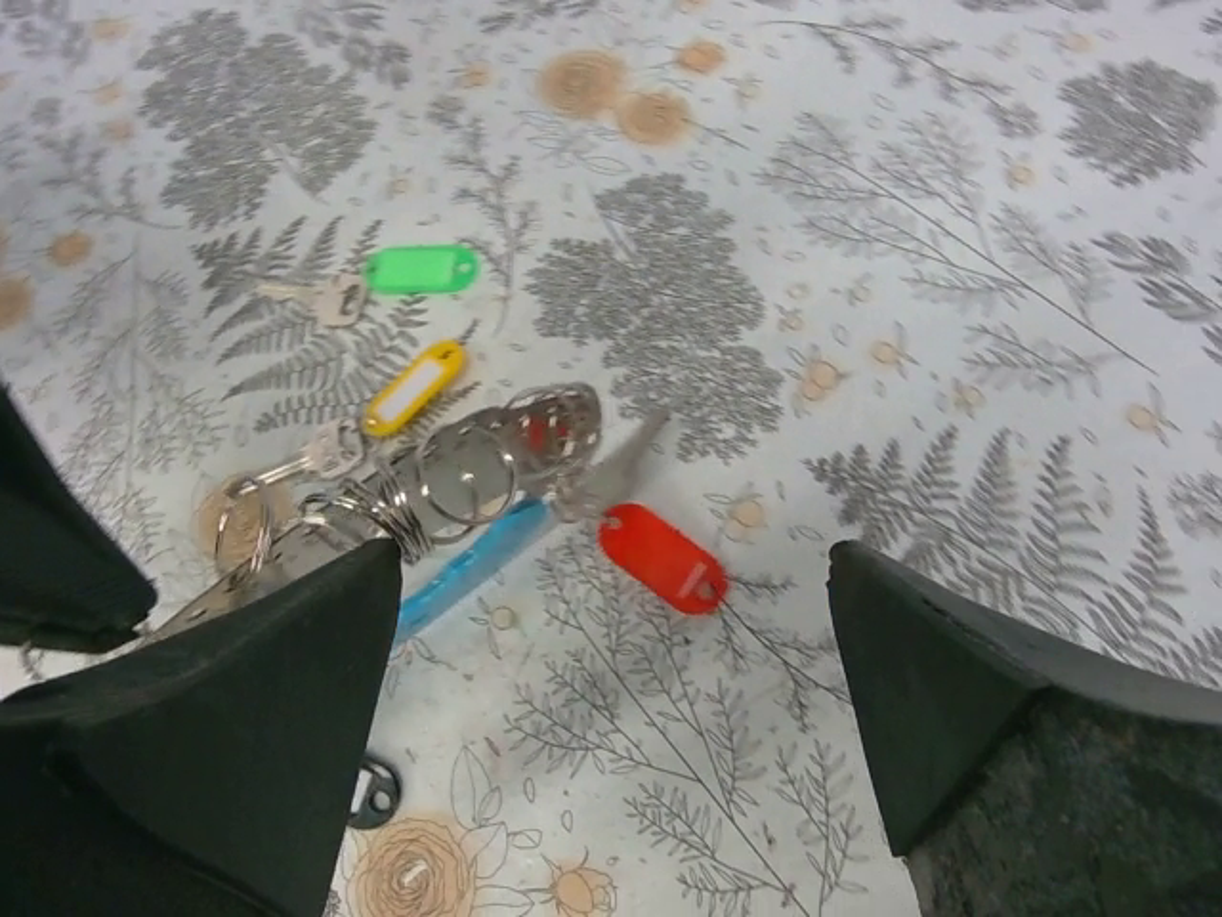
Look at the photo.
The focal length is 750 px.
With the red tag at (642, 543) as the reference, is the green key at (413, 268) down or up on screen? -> up
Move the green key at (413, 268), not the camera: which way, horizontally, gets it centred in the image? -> right
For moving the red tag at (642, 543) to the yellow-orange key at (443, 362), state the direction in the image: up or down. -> up
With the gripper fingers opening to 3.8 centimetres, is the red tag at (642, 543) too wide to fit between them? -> no
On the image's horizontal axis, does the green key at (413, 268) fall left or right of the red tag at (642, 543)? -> left
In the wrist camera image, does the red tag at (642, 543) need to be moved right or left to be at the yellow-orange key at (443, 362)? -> left
